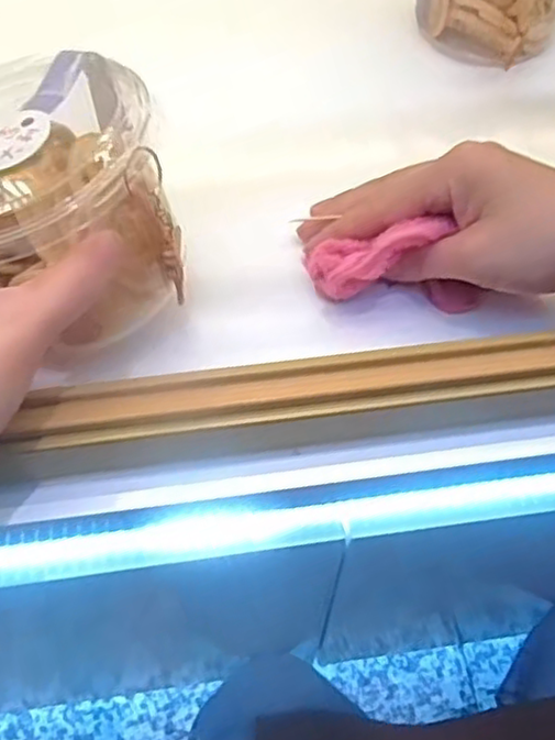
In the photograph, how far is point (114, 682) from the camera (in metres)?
0.853

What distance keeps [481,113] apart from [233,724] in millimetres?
517

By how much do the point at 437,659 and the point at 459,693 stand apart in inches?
1.74

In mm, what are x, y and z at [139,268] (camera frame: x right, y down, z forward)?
(-60, -44, 326)

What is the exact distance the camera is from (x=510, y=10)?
45.7cm

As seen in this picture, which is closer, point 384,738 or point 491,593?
point 384,738

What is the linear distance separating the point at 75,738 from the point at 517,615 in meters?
0.540

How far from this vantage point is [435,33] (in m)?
0.485

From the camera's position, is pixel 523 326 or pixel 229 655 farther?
pixel 229 655

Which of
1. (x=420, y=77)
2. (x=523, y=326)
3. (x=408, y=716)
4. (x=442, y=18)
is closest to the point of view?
(x=523, y=326)

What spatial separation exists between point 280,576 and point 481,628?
25.5cm

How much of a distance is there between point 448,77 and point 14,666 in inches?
30.76

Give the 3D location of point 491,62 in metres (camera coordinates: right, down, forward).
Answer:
(0.140, -0.199, 0.487)

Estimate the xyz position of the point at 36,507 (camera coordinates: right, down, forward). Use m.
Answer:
(-0.107, 0.062, 0.327)

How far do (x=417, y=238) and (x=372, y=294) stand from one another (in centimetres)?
5.0

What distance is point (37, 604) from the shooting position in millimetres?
894

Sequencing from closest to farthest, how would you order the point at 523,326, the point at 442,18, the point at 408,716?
the point at 523,326 < the point at 442,18 < the point at 408,716

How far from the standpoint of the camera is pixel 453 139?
1.701 feet

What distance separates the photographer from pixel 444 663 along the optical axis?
859mm

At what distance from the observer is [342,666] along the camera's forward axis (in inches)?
33.38

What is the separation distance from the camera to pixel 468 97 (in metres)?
0.513

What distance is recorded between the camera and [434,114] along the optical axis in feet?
1.720

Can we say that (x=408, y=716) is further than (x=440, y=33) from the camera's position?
Yes
